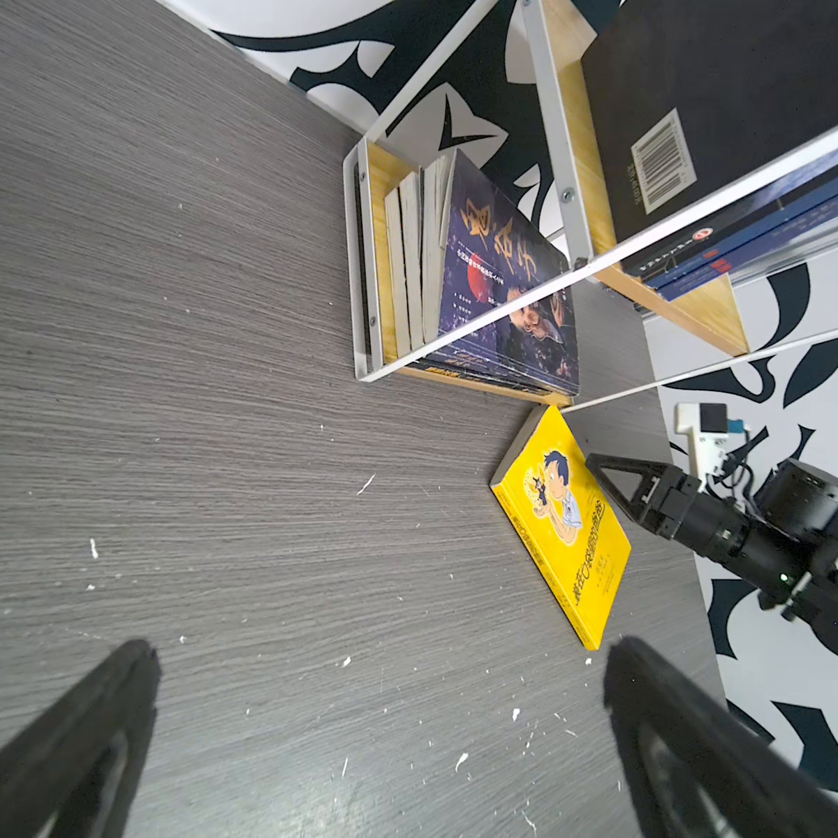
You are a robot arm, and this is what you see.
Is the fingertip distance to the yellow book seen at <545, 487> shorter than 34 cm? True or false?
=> false
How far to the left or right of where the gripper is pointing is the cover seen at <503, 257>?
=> Best guess: 11.7 cm right.
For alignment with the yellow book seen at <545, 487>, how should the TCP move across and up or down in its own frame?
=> Shift 18.4 cm right and 21.6 cm down.
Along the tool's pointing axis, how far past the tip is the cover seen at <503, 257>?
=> 36.6 cm or so.
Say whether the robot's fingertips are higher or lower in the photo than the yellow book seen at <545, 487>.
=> The robot's fingertips are lower in the photo.
